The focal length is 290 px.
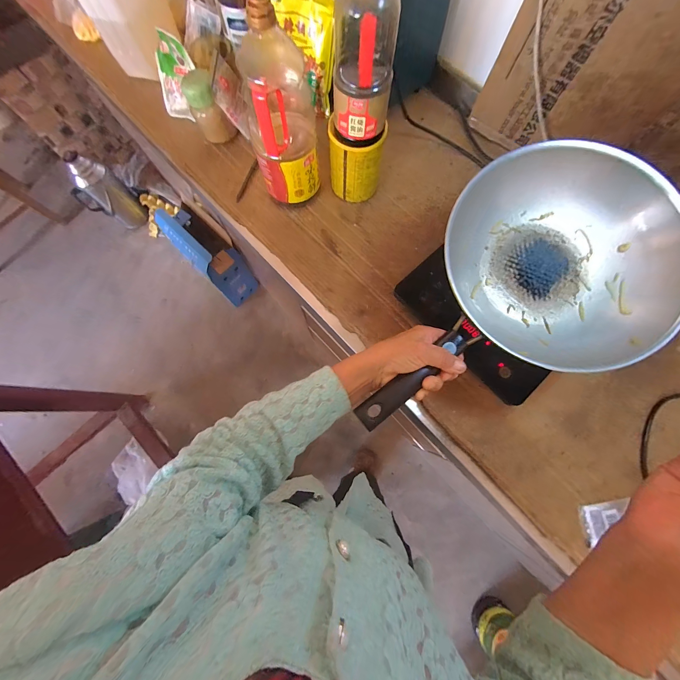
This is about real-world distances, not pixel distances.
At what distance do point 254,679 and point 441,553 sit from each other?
1.328m

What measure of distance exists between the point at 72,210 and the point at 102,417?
102.9 centimetres

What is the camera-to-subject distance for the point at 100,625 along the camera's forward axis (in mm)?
154

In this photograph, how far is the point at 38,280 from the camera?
121.6cm

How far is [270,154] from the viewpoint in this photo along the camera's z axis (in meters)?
0.484

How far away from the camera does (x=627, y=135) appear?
1.675 feet

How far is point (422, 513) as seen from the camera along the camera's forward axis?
1222 millimetres

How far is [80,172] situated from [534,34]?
1.383 metres

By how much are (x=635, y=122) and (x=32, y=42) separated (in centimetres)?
153.4

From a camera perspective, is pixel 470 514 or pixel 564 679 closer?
pixel 564 679

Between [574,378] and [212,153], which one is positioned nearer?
[574,378]

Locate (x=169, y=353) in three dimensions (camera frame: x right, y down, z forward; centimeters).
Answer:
(-75.8, 6.2, 130.2)

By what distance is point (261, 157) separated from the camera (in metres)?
0.502

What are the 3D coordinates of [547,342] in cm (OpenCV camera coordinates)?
(30.6, 0.3, 43.1)

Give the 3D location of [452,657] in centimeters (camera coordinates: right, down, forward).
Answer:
(8.9, 25.0, 23.0)

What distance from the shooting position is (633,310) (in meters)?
0.420

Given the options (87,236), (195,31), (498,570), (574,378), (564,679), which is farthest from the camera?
(87,236)

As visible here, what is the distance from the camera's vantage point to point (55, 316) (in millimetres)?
1243

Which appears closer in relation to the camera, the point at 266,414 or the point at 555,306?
the point at 266,414

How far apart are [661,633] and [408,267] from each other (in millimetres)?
519

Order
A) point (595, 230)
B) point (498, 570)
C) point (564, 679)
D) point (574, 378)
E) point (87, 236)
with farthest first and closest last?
1. point (87, 236)
2. point (498, 570)
3. point (574, 378)
4. point (595, 230)
5. point (564, 679)

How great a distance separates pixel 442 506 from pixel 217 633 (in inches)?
49.83

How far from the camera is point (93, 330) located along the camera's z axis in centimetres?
127.8
